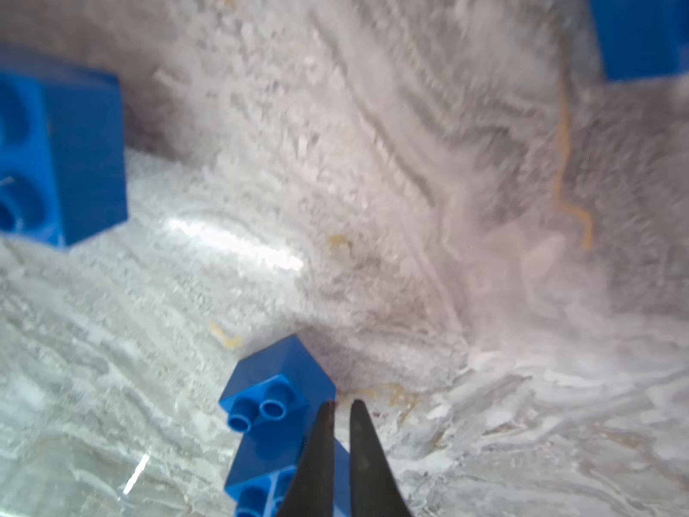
So how far away from us is the point at x=564, y=150 in this picture? 8.3 centimetres
Which one's further back, the point at x=604, y=162 or the point at x=16, y=320? The point at x=16, y=320
how far is it the point at x=564, y=150 to the point at x=117, y=208 12.2 centimetres
depth from camera for the point at x=159, y=369 13.1 centimetres
Between the point at x=623, y=501 and the point at x=117, y=208, which is further from where the shot was taken? The point at x=623, y=501
How far into the scene is the point at x=3, y=349, counting from the camera? 13.3 centimetres
